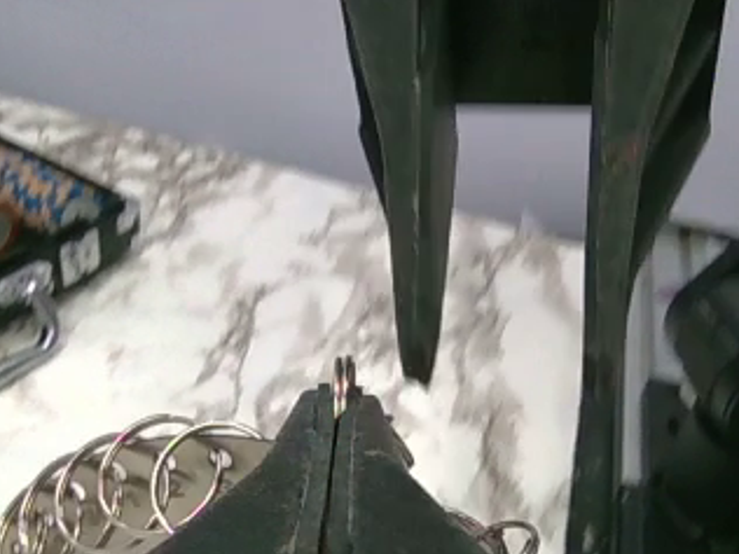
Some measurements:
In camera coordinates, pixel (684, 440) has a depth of 0.45 m.
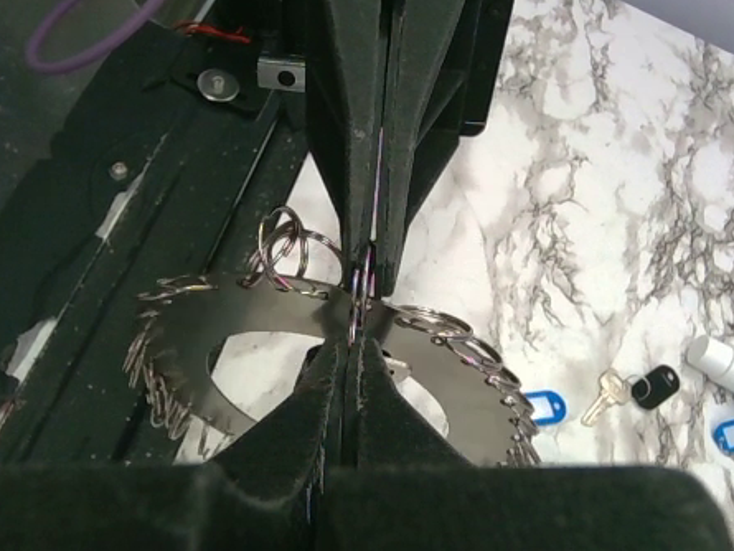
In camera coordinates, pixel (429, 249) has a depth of 0.47 m.
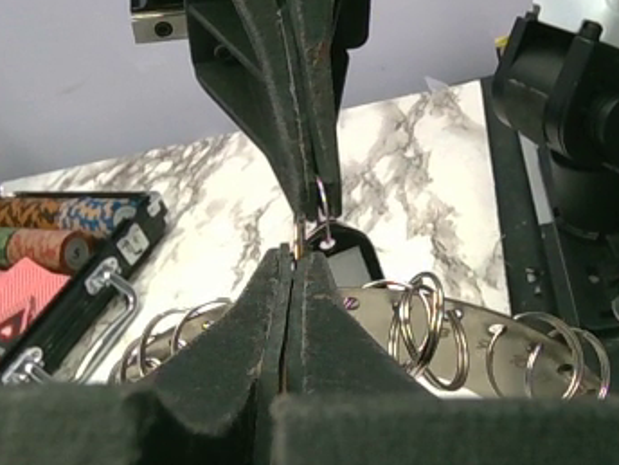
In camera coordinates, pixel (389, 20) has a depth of 0.72 m.
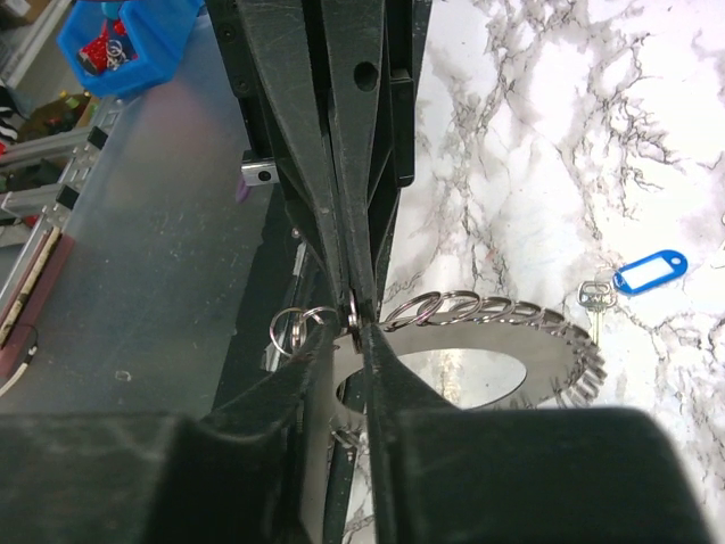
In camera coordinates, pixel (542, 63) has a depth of 0.44 m.
